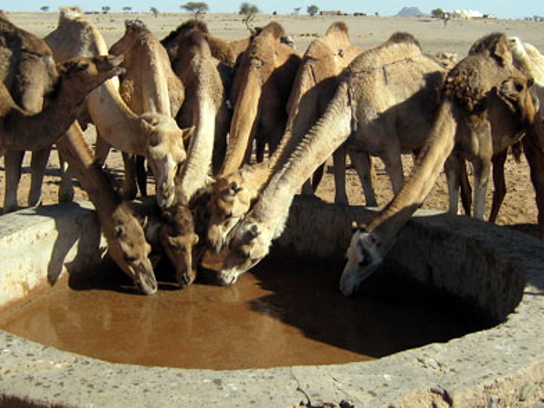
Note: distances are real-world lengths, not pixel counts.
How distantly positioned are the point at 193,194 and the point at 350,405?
10.9ft

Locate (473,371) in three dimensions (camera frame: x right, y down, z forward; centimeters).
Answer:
(97, 80, 386)

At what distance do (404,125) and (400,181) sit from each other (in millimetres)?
513

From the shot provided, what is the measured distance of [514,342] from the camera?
418 centimetres

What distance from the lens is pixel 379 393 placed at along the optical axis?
367 cm

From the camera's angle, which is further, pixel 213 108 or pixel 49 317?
pixel 213 108

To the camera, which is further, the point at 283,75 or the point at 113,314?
the point at 283,75

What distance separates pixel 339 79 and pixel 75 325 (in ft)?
10.9

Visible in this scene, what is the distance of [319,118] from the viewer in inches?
273

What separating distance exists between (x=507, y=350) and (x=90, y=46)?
6.72 metres

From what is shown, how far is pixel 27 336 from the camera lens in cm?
546

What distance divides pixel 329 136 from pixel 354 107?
45 centimetres

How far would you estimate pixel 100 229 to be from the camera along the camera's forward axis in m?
6.61

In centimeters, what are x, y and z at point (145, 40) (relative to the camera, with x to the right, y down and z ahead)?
(-128, -164, 798)

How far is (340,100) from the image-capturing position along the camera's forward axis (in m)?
7.03

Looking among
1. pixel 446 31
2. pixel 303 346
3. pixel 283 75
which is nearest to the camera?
pixel 303 346

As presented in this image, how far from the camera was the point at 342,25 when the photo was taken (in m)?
9.27

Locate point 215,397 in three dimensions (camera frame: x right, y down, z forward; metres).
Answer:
(-0.25, 0.87, 3.63)

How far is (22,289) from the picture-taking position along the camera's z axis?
588cm

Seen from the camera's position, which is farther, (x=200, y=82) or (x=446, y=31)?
(x=446, y=31)

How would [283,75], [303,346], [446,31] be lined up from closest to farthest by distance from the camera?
[303,346] → [283,75] → [446,31]

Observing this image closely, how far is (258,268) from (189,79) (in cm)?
218

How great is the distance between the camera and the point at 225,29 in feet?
153
